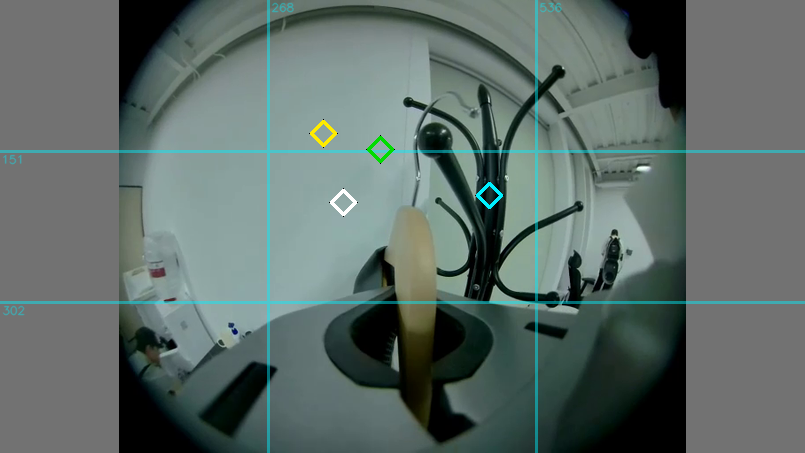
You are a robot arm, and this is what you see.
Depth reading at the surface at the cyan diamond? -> 0.195 metres
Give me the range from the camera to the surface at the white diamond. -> 0.390 metres
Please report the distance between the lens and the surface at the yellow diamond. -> 0.355 metres
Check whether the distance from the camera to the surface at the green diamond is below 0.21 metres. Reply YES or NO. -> NO
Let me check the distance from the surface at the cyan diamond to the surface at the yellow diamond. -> 0.505 metres
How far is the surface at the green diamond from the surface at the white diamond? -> 0.206 metres
